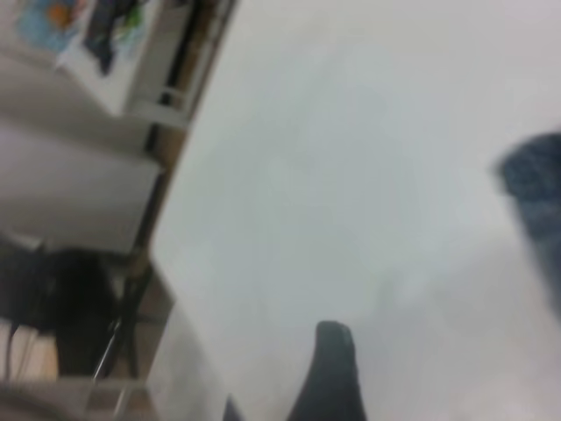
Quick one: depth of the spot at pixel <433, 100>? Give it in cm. approx. 34.7 centimeters
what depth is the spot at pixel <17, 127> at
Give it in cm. approx. 243.4 centimeters
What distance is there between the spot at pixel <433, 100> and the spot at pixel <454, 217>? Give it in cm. approx. 8.0 centimeters
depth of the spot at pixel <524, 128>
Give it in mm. approx. 293 millimeters
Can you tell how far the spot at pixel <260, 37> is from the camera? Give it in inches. approx. 21.9 inches
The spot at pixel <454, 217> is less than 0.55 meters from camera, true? yep
